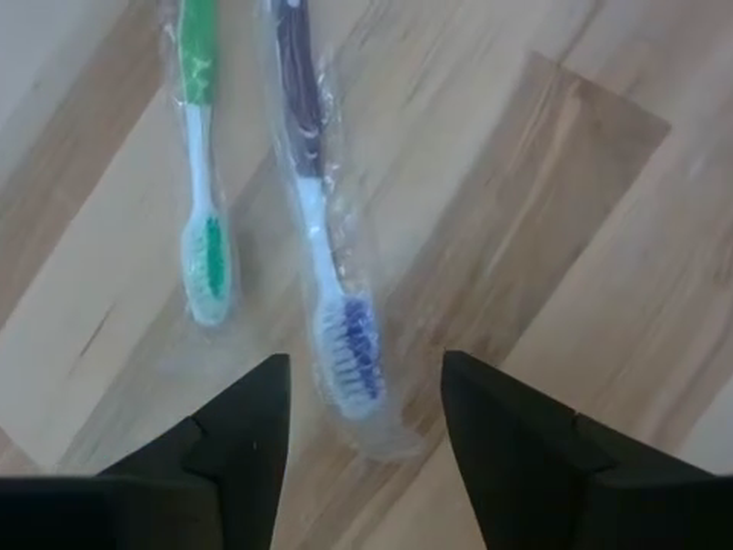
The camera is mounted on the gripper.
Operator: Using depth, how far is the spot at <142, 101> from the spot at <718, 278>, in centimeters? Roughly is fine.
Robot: 16
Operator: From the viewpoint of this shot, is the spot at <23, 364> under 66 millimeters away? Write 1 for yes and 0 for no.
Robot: 0
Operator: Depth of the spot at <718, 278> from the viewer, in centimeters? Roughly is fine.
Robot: 12
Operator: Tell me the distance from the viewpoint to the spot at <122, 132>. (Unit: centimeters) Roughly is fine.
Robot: 15
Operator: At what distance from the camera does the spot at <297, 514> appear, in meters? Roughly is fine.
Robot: 0.13
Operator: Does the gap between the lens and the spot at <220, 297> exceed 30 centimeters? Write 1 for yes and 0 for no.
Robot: 0
